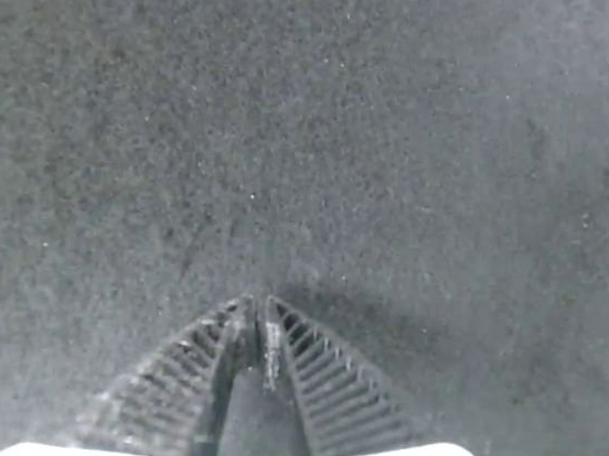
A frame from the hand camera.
distance the spot at (562,413) and the spot at (309,139)
Measure in centimetres. Answer: About 10.2 centimetres
distance the spot at (382,361) and the spot at (504,196)
Measure in centimetres. Answer: About 5.7 centimetres
distance the spot at (350,333) and the spot at (402,416)
Measure in centimetres. Answer: About 4.4 centimetres
What's the depth of the spot at (504,196) in this frame? Measure in centimetres. Answer: About 14.2 centimetres
What's the distance from my viewpoint to the spot at (562,413)? Measure in centimetres. Answer: About 14.0 centimetres
Identify the one closer to the camera: the spot at (402,416) or the spot at (309,139). Answer: The spot at (402,416)
Please tell me the depth of the spot at (382,361) as seen from the camera. Measure in centimetres. Answer: About 13.7 centimetres
